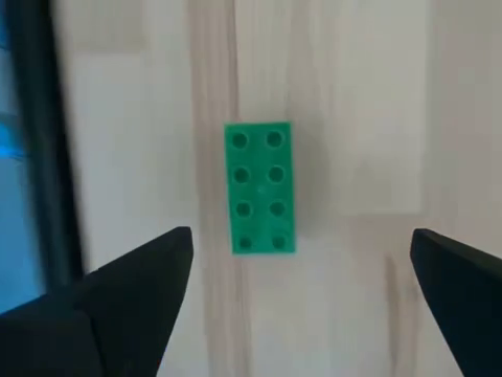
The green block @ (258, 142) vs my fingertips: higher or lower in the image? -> higher
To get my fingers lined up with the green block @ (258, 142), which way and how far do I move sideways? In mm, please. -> 16 millimetres left
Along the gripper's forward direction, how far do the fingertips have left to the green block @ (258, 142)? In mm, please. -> 50 millimetres
